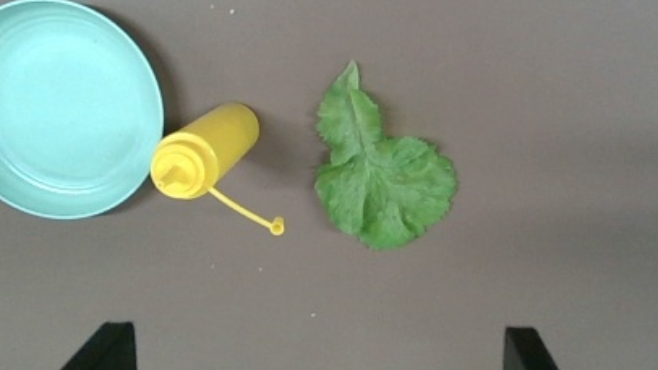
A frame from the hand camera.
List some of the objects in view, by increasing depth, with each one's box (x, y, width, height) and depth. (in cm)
yellow squeeze bottle: [151, 102, 134, 133]; 41.8 cm
green leaf: [316, 62, 141, 186]; 56.4 cm

